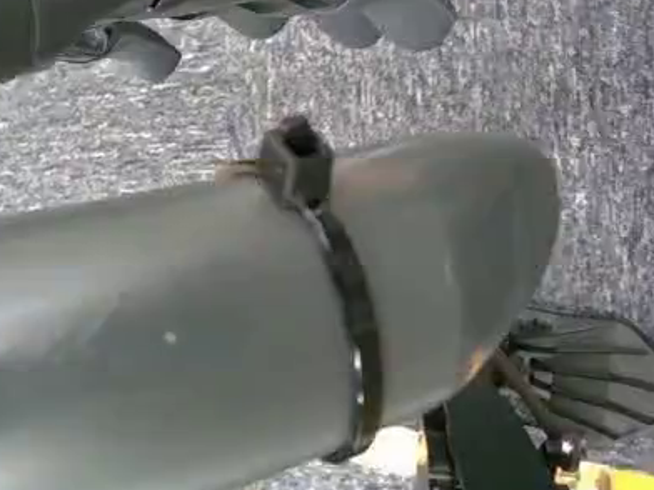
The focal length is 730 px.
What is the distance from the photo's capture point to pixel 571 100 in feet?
1.912

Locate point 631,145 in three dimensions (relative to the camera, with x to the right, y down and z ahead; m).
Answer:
(0.227, -0.075, 0.566)

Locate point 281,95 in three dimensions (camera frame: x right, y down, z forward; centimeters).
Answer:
(-4.7, -14.9, 71.8)

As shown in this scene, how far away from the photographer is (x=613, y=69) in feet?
1.856

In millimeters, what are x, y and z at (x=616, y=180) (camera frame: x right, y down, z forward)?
(218, -50, 575)

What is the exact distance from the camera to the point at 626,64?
22.05 inches

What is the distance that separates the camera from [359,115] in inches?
26.69

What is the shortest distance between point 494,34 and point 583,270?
8.05 inches

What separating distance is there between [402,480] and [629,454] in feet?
0.688

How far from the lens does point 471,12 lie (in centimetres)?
61.4

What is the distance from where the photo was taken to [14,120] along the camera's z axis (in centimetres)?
94.2

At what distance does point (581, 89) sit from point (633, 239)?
121 millimetres

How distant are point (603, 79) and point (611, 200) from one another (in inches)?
3.67

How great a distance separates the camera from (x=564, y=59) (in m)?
0.582

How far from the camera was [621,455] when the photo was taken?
1.960ft

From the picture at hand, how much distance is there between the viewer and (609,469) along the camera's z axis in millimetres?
604
